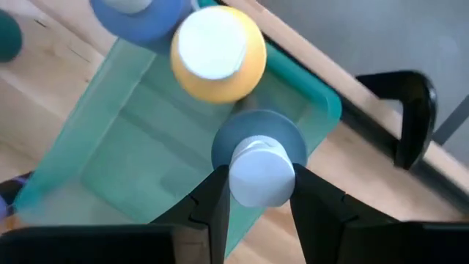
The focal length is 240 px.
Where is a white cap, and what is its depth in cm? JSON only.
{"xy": [261, 166], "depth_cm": 8.7}
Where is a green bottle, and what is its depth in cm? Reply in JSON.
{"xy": [10, 31], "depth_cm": 23.6}
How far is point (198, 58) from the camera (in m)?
0.093
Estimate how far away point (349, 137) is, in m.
0.261
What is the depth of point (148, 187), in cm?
27.4
